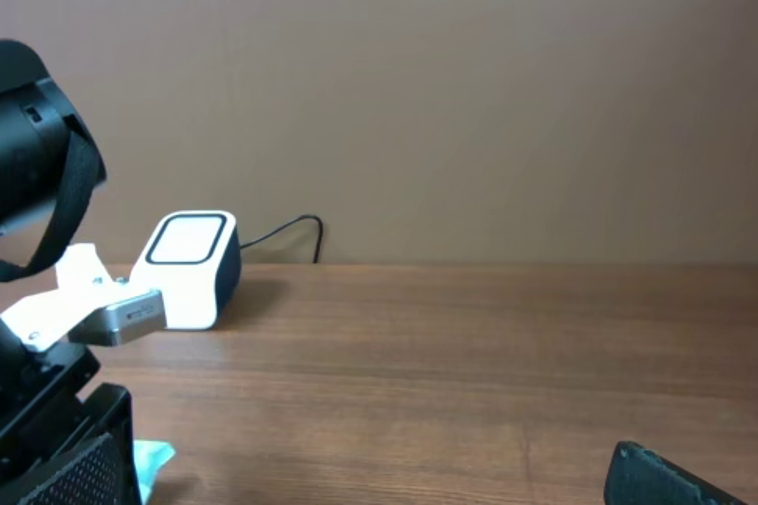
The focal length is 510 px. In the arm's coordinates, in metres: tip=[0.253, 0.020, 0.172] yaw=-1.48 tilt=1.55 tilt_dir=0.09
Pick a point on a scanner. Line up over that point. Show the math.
Scanner: pixel (189, 267)
Where the gripper would land: below the image
Error right in the image ≈ -0.177 m
Error up in the image ≈ 0.382 m
Image right, in the arm's axes = (cos(yaw), sin(yaw)) = (cos(-1.48), sin(-1.48)) = (0.091, -0.996)
Image up, in the arm's axes = (-sin(yaw), cos(yaw)) = (0.996, 0.091)
Move = error right × image right + error up × image up = -0.177 × (0.091, -0.996) + 0.382 × (0.996, 0.091) = (0.364, 0.211) m
Target = tip + move = (0.253, 0.020) + (0.364, 0.211) = (0.617, 0.231) m
Length of the move = √(0.364² + 0.211²) = 0.421 m
Lined up before moving (within 0.02 m)? 0.421 ≥ 0.02, so no
